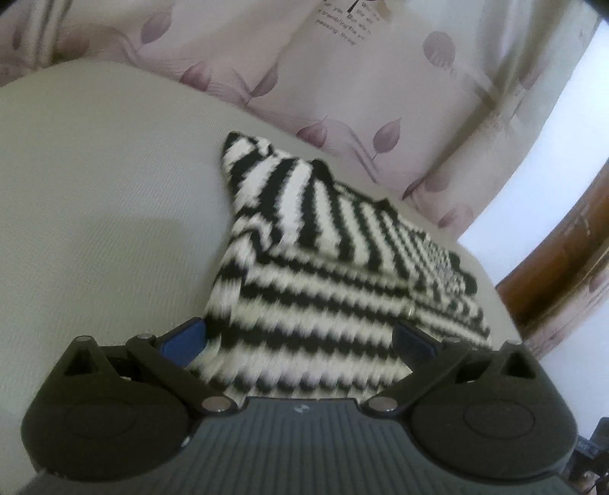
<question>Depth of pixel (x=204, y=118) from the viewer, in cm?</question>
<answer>Approximately 37.0 cm.</answer>
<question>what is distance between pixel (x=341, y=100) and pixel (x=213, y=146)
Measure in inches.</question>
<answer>Estimated: 11.0 in.</answer>
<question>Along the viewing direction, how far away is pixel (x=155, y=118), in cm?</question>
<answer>The camera is 29.9 cm from pixel (x=155, y=118).</answer>
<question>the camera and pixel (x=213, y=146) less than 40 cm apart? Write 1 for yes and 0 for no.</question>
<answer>1</answer>
